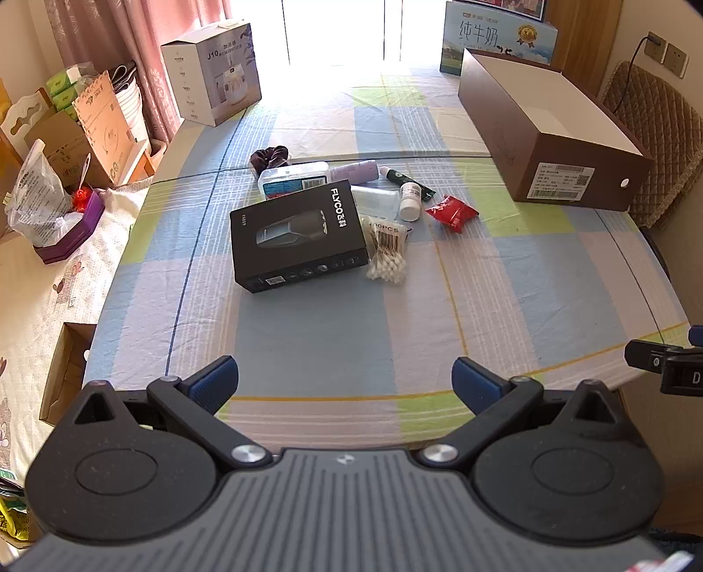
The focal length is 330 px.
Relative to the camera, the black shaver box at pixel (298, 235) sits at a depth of 30.2 centimetres.
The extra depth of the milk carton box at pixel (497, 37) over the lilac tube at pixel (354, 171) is 13.2 centimetres.
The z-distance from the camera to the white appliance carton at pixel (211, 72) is 46.5 centimetres.
